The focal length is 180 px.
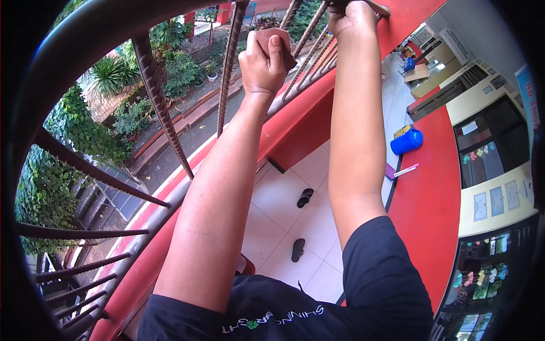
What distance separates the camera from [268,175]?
1.920 metres

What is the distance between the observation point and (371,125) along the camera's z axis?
7.93 inches

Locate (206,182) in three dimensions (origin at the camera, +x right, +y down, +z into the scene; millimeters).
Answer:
(-84, 15, 192)

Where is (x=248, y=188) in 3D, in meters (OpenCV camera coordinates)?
(-0.041, 0.025, 0.230)

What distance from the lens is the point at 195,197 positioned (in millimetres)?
183

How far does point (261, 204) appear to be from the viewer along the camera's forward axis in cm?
183.7

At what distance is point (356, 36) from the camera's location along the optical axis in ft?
0.521

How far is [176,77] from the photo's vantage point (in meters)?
4.025

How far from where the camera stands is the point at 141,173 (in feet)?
14.765

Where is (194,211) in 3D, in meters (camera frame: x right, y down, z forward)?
(-0.094, 0.047, 0.175)

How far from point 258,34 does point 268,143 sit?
0.430 metres

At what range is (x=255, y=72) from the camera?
0.831ft

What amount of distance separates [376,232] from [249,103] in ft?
0.873

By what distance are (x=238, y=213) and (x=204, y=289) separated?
0.102 m

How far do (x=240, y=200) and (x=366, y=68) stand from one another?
0.760 ft

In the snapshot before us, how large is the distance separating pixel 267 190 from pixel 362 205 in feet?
5.520

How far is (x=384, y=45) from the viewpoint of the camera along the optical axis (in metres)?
0.649

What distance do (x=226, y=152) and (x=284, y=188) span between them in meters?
1.701
